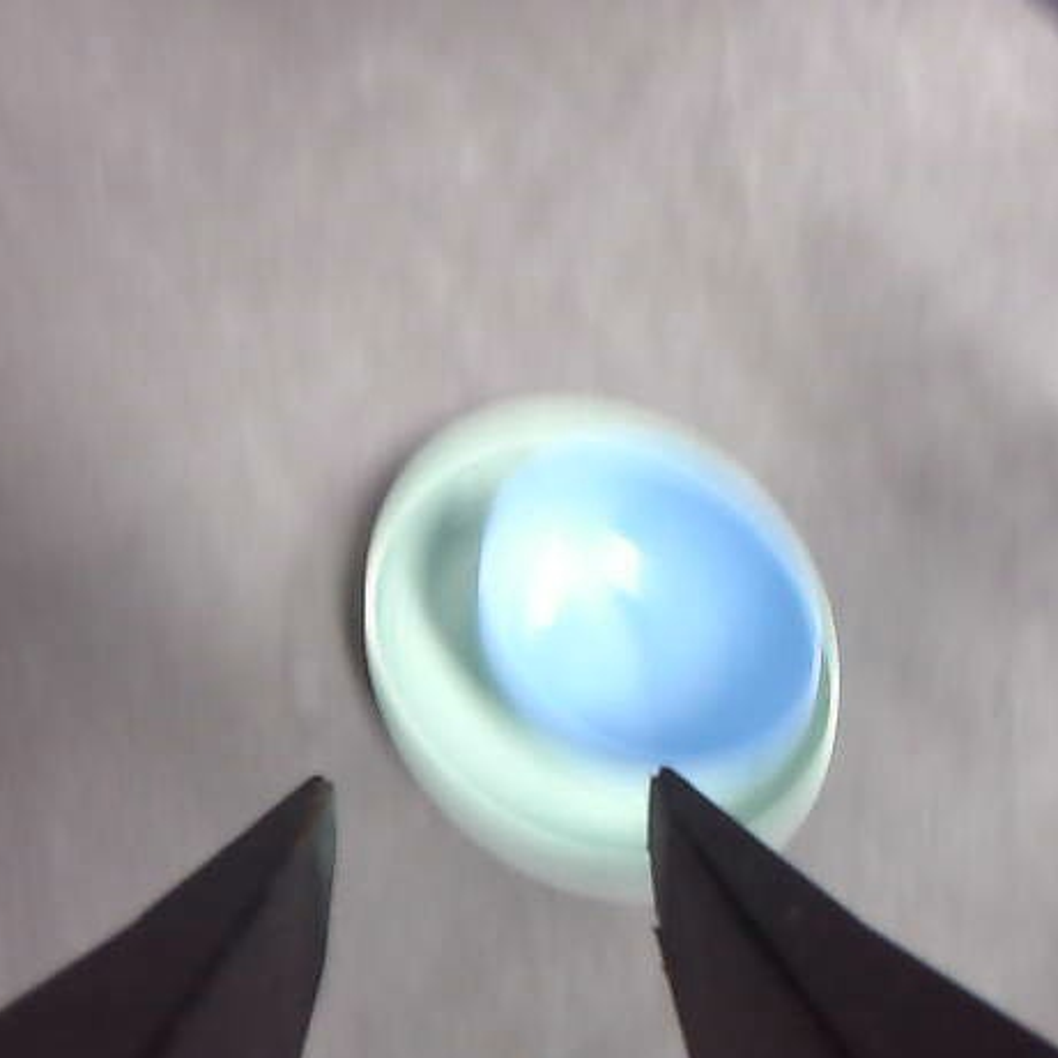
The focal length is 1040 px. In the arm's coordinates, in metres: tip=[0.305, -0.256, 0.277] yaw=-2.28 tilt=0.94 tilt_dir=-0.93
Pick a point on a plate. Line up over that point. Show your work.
Plate: pixel (433, 668)
Where the gripper would land: (278, 1052)
Offset right in the picture ≈ 0.043 m
Offset up in the picture ≈ 0.132 m
Picture right, in the arm's axes = (cos(yaw), sin(yaw)) = (cos(-2.28), sin(-2.28)) = (-0.651, -0.759)
Picture up, in the arm's axes = (-sin(yaw), cos(yaw)) = (0.759, -0.651)
Move = offset right × picture right + offset up × picture up = 0.043 × (-0.651, -0.759) + 0.132 × (0.759, -0.651) = (0.072, -0.119) m
Target = tip + move = (0.305, -0.256) + (0.072, -0.119) = (0.377, -0.375) m
Length of the move = √(0.072² + (-0.119)²) = 0.139 m
Already lined up (within 0.02 m)? 0.139 ≥ 0.02, so no
